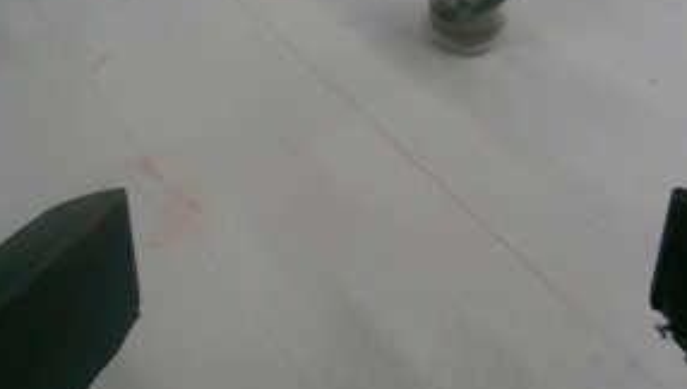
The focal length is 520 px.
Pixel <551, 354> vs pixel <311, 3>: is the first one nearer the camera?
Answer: yes
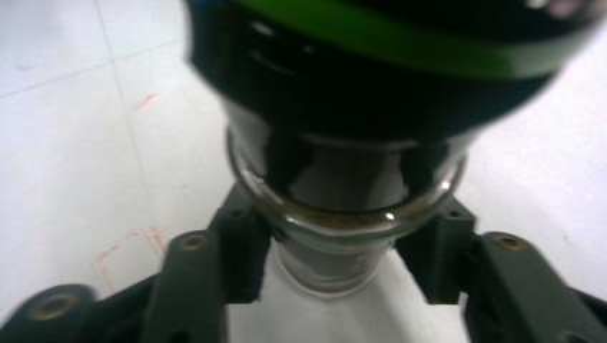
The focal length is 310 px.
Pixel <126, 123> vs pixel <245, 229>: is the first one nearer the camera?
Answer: no
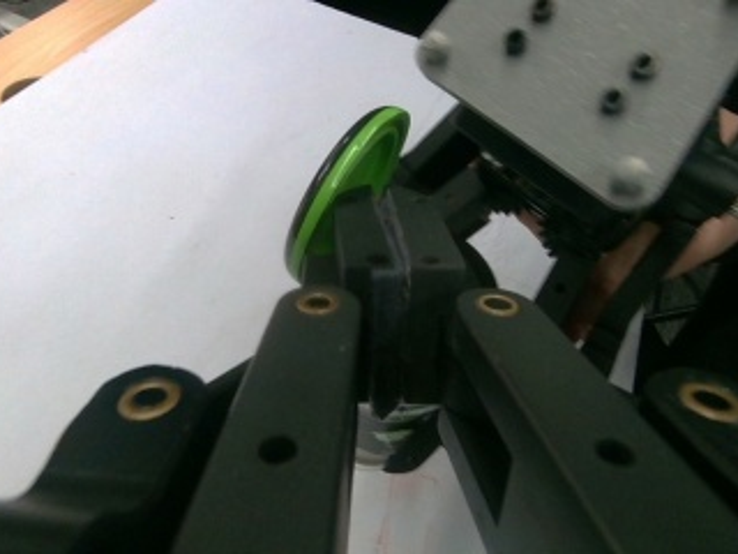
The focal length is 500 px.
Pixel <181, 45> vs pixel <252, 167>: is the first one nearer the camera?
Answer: no
